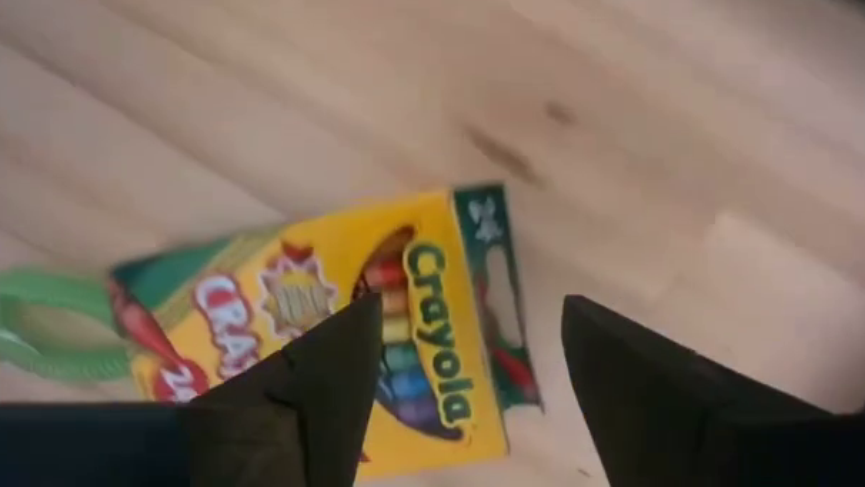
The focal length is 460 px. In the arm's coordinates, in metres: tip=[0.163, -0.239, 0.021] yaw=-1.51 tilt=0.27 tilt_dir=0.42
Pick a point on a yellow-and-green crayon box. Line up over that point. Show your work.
Yellow-and-green crayon box: at (430, 337)
Where the gripper would land: (481, 286)
Offset right in the picture ~ -0.015 m
Offset up in the picture ~ -0.012 m
Picture right, in the arm's axes = (cos(yaw), sin(yaw)) = (cos(-1.51), sin(-1.51)) = (0.061, -0.998)
Picture up, in the arm's axes = (-sin(yaw), cos(yaw)) = (0.998, 0.061)
Move = offset right * picture right + offset up * picture up = -0.015 * (0.061, -0.998) + (-0.012) * (0.998, 0.061) = (-0.013, 0.014) m
Target = tip + move = (0.163, -0.239) + (-0.013, 0.014) = (0.150, -0.225) m
Distance to move = sqrt((-0.013)**2 + 0.014**2) = 0.019 m
Lined up to begin with (within 0.02 m)? 0.019 < 0.02, so yes
